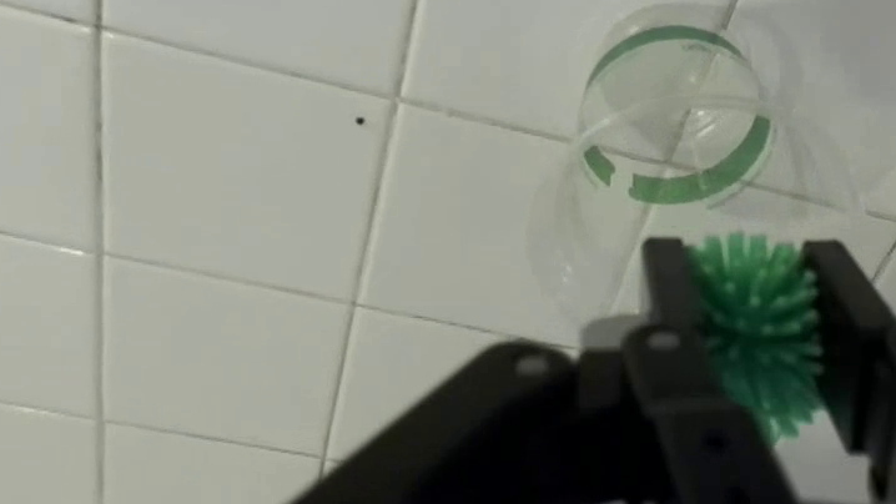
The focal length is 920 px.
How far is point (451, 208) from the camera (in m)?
0.389
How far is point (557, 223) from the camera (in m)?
0.394
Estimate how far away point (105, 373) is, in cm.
44.5
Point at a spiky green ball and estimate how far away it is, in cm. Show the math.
Location: (755, 281)
Edge pixels: (747, 237), (779, 438)
Apparent size = √((779 − 747)² + (438 − 237)²) = 204 px
True size ≈ 3.6 cm
Depth = focal length × true size / apparent size = 920 × 3.6 / 204 = 16.2 cm
